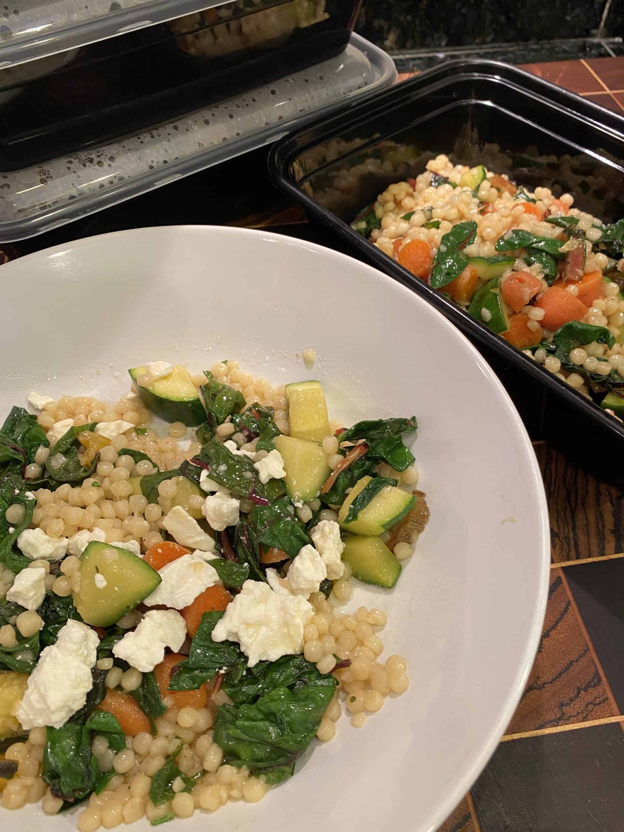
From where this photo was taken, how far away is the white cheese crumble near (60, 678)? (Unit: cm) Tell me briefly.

About 23.8 centimetres.

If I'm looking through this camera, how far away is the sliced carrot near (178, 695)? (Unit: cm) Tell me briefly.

Somewhere near 25.2 centimetres.

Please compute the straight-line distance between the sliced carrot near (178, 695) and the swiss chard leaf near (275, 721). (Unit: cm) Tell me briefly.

3.4 centimetres

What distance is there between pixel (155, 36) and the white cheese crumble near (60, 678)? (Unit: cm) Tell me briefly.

25.8 centimetres or so.

